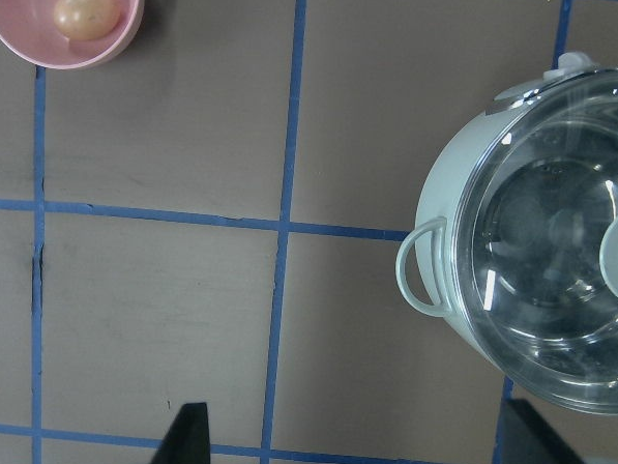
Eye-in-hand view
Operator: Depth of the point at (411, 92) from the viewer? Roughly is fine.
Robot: About 45 centimeters.
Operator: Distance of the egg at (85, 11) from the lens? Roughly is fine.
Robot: About 42 centimeters.
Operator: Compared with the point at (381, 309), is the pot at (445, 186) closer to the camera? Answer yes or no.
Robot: Yes.
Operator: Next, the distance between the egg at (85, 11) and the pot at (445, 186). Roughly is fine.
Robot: About 34 centimeters.
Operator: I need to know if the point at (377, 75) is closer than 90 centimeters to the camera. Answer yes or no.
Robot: Yes.
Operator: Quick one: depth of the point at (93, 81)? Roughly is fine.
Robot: About 46 centimeters.
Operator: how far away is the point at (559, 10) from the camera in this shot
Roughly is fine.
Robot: About 44 centimeters.
